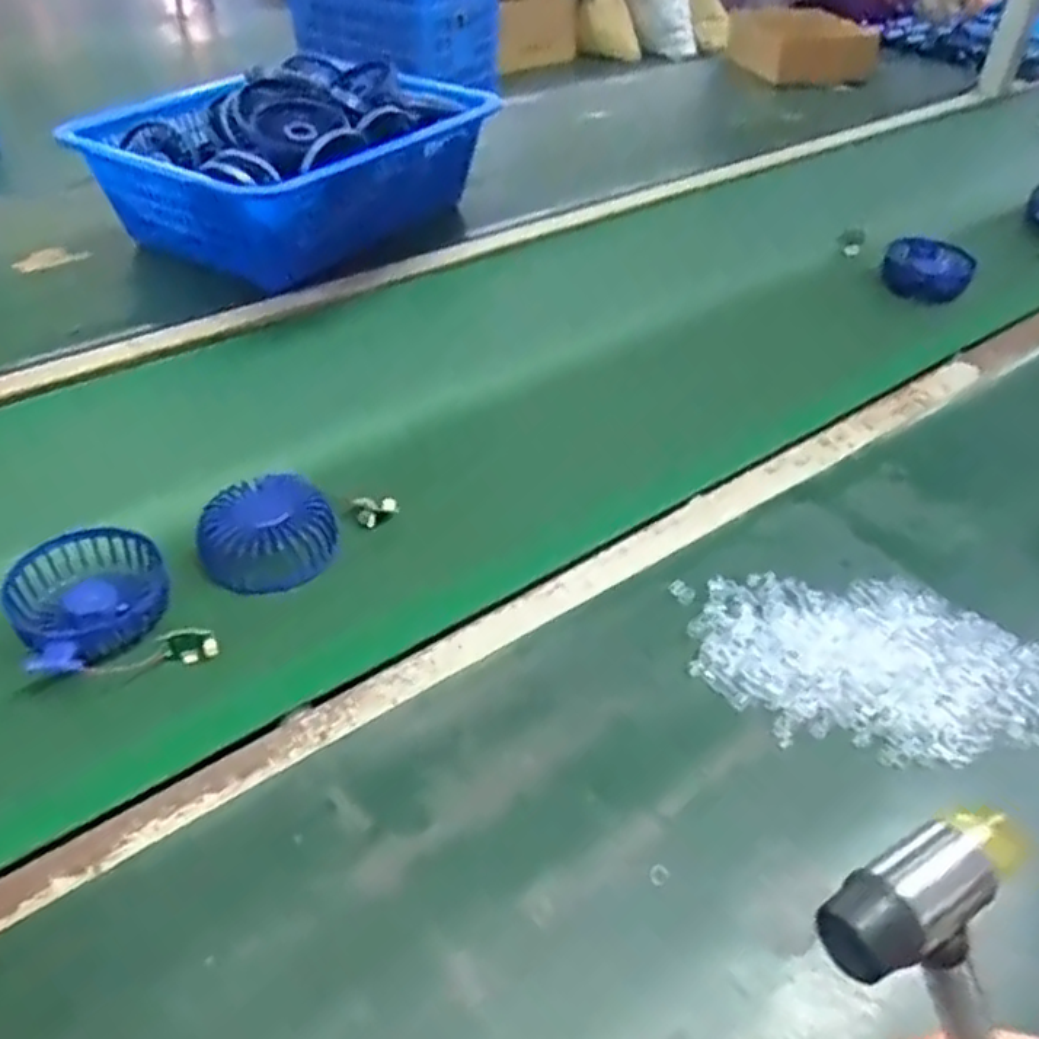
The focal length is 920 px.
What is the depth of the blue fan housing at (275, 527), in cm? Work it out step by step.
Edges: (196, 534), (338, 534)
Real size ~ 9.3 cm
Size in pixels = 338 - 196 = 142 px
Depth = focal length * real size / size in pixels = 920 * 9.3 / 142 = 60.3 cm
